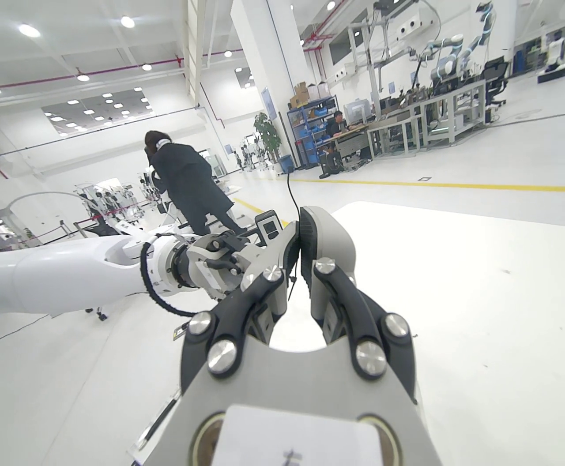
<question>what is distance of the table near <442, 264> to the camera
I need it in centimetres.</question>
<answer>39.7 centimetres.</answer>
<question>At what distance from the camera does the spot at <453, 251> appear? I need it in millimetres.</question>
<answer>416 millimetres.</answer>
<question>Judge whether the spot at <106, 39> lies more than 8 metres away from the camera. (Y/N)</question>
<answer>N.</answer>
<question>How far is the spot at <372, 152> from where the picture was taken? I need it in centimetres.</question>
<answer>395.6 centimetres.</answer>
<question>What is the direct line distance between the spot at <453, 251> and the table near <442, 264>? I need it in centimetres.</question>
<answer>4.7 centimetres.</answer>
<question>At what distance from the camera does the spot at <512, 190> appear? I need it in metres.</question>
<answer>1.660 metres.</answer>
